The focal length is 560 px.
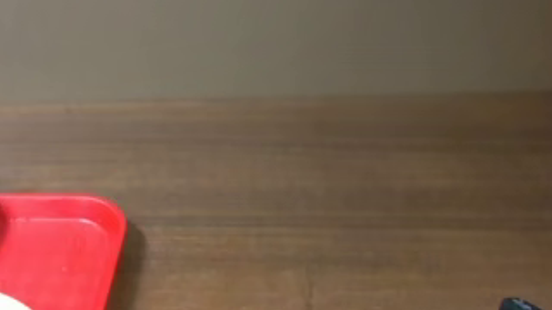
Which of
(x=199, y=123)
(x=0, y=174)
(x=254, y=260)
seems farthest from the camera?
(x=199, y=123)

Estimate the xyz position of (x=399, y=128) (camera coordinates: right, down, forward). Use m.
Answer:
(0.121, -0.028, 0.570)

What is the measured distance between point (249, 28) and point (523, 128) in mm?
290

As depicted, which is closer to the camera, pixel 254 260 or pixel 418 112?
pixel 254 260

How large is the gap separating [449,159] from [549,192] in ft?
0.271

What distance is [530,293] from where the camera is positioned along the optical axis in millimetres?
373

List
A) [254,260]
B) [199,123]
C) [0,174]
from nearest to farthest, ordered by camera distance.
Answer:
[254,260]
[0,174]
[199,123]

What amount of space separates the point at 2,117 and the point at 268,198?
31.8cm

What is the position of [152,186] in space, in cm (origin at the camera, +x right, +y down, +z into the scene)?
(-10.4, 2.6, 46.6)

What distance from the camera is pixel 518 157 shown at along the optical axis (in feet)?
1.716

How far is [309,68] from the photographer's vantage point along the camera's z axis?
61.5cm

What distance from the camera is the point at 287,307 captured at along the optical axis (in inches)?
13.99

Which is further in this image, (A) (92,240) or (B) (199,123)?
(B) (199,123)

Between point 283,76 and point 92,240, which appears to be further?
point 283,76

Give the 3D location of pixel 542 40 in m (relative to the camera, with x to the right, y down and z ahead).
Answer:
(0.285, -0.124, 0.622)

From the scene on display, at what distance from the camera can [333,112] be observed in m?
0.595

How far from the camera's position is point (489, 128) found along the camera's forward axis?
0.570m

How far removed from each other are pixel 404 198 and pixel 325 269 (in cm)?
11.0

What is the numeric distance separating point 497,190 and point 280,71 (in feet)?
0.832

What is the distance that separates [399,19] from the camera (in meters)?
0.596

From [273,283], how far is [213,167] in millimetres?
152

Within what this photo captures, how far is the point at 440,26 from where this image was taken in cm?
60.4

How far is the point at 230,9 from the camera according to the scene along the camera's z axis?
0.573 meters
